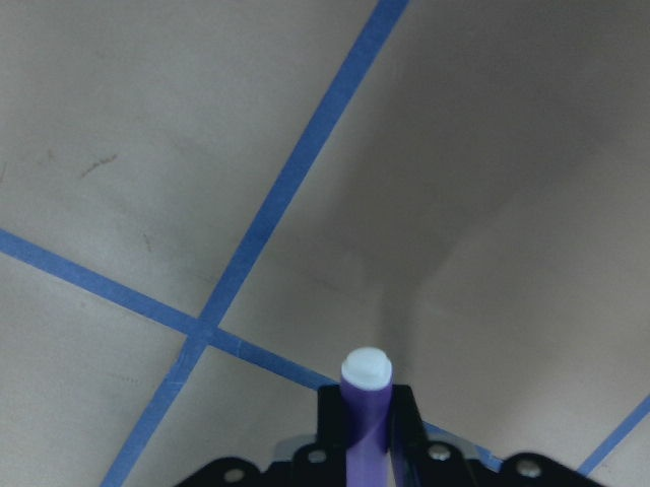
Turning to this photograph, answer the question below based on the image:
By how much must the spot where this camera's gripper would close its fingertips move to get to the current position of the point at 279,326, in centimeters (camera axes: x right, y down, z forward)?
(-3.6, -1.8, 6.7)

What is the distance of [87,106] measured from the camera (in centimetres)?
18.5

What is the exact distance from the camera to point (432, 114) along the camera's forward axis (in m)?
0.197

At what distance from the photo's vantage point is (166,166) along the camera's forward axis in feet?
0.642

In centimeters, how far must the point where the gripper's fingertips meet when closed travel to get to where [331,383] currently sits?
8.3

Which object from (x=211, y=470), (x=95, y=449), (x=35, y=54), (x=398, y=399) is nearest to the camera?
(x=211, y=470)

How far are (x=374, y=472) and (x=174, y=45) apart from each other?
163 mm

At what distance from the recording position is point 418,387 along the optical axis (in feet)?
0.814

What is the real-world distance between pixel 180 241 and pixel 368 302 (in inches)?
3.61

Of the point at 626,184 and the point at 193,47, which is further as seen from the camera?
the point at 626,184

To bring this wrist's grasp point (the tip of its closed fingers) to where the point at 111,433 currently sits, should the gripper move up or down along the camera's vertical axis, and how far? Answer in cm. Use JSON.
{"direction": "down", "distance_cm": 4.0}

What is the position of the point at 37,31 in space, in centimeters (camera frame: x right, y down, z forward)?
(-10.8, -7.9, 17.4)

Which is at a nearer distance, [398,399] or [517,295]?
[398,399]

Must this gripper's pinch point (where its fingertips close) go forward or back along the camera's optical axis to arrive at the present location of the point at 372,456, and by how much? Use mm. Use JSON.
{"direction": "back", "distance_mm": 47}

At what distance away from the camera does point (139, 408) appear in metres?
0.238

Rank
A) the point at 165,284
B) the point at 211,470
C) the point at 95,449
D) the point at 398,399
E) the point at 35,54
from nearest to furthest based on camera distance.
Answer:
the point at 211,470, the point at 398,399, the point at 35,54, the point at 165,284, the point at 95,449

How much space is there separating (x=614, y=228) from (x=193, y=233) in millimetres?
196

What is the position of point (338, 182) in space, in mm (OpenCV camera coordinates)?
(5, -27, 204)

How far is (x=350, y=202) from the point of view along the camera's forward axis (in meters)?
0.208

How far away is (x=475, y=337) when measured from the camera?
0.787 ft

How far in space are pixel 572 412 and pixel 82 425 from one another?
263 mm

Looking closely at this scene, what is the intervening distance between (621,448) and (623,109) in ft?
0.657

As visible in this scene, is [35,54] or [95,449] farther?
[95,449]

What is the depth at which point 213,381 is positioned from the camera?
236 millimetres

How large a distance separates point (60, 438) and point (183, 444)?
0.203 ft

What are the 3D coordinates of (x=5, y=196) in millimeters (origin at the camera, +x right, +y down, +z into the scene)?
(-134, -20, 195)

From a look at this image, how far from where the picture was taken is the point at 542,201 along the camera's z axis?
0.216 metres
